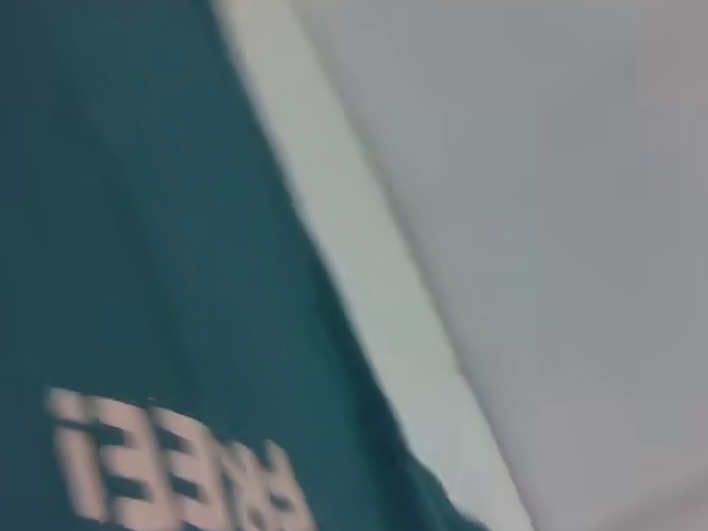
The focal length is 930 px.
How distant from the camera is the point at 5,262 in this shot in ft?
1.206

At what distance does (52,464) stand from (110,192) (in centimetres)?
18.8

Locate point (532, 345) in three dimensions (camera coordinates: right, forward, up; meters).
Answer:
(0.180, 0.941, -0.080)

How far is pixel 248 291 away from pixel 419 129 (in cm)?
53.0

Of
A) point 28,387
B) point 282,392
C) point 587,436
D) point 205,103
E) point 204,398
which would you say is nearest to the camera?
point 28,387

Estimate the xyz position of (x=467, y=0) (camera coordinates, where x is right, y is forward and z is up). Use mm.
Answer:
(126, 1057, 296)

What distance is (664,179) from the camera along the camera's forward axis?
92.1 centimetres

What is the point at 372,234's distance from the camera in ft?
3.092

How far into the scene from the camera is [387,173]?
3.476ft

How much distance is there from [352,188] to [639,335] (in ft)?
1.052

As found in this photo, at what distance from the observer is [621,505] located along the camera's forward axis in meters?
0.864

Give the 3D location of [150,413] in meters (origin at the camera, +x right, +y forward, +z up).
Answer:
(-0.088, 0.400, -0.064)

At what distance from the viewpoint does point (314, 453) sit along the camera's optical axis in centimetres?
53.0

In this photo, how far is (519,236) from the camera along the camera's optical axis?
3.197 feet

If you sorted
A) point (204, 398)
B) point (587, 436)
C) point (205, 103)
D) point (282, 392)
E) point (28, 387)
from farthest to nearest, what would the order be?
1. point (587, 436)
2. point (205, 103)
3. point (282, 392)
4. point (204, 398)
5. point (28, 387)

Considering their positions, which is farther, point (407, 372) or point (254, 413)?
point (407, 372)

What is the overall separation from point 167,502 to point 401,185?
2.324ft

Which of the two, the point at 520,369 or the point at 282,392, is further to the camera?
the point at 520,369

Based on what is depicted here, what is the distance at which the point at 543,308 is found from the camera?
0.945 meters

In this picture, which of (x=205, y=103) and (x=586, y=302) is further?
(x=586, y=302)

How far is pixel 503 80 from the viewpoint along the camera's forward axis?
1020 mm

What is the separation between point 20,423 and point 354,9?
883mm
